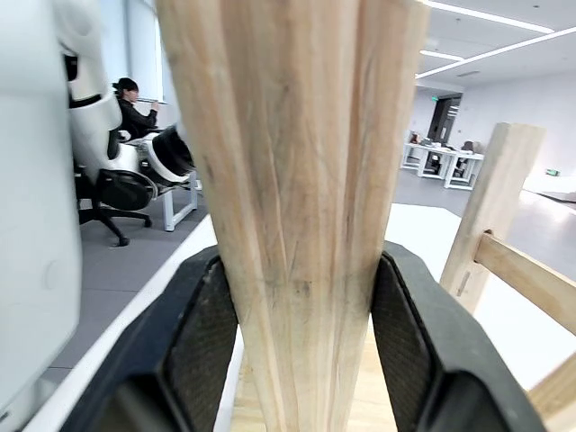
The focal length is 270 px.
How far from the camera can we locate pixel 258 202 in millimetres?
67

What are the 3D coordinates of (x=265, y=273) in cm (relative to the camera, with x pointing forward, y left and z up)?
(7.7, 1.0, -1.2)

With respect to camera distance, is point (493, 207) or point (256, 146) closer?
point (256, 146)

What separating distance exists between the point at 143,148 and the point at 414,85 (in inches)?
16.86

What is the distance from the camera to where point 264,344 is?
95 millimetres

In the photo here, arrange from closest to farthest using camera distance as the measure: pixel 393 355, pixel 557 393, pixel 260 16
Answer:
pixel 260 16 < pixel 393 355 < pixel 557 393

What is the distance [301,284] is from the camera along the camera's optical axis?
0.078m

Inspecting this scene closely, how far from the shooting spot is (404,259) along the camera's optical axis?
81 millimetres

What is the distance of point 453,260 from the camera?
0.231 m

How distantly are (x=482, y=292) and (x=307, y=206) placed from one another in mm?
259

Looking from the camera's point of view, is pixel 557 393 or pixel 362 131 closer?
pixel 362 131

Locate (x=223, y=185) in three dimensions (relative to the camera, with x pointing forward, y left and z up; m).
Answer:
(0.066, 0.018, 0.011)

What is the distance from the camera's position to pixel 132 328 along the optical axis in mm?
64

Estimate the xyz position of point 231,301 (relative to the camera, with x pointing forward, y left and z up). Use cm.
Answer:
(9.0, 2.2, -2.4)

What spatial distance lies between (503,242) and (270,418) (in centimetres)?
19.9

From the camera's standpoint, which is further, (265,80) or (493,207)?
(493,207)

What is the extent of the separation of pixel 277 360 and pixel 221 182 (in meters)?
0.070

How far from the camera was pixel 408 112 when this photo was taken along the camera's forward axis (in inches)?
2.45

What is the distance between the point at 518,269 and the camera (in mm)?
189

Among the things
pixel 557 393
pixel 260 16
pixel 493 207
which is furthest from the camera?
pixel 493 207

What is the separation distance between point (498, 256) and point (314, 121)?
208 mm

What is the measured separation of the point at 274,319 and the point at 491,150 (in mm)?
178

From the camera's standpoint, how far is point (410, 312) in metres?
0.066
